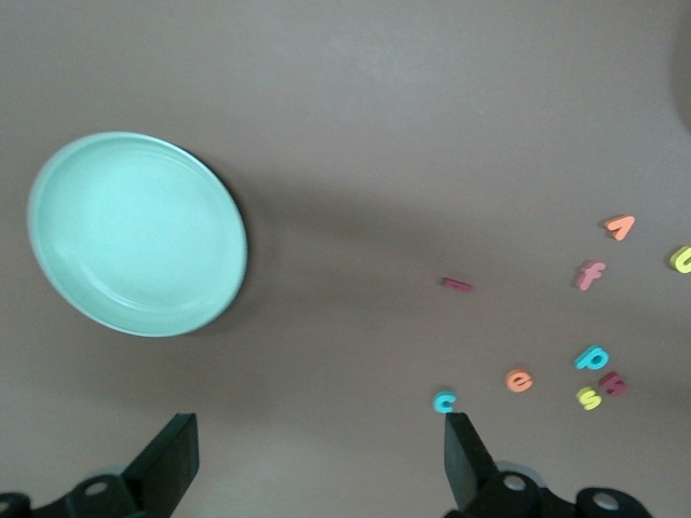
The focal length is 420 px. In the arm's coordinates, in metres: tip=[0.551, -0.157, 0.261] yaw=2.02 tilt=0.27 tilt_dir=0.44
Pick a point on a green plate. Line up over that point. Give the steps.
Green plate: pixel (137, 234)
Going straight down, the gripper lands at: (338, 232)
Error right in the picture ≈ -0.198 m
Error up in the picture ≈ 0.002 m
Picture right, in the arm's axes = (cos(yaw), sin(yaw)) = (cos(2.02), sin(2.02)) = (-0.434, 0.901)
Picture up, in the arm's axes = (-sin(yaw), cos(yaw)) = (-0.901, -0.434)
Move = error right * picture right + error up * picture up = -0.198 * (-0.434, 0.901) + 0.002 * (-0.901, -0.434) = (0.084, -0.179) m
Goal = tip + move = (0.551, -0.157) + (0.084, -0.179) = (0.635, -0.336) m
Length of the move = sqrt(0.084^2 + (-0.179)^2) = 0.198 m
Lined up before moving (within 0.02 m)? 0.198 >= 0.02, so no
